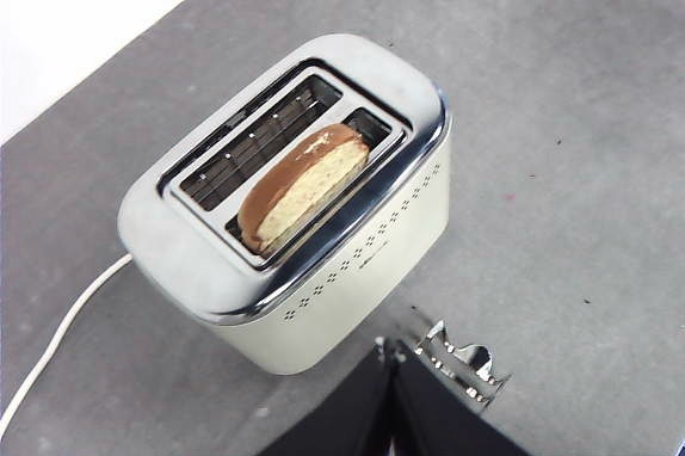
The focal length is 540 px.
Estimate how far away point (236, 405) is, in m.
0.511
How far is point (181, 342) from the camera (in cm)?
54.4
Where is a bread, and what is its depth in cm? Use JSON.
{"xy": [306, 179], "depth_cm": 35.0}
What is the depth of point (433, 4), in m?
0.711
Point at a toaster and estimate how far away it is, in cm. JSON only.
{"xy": [288, 304], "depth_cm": 37.7}
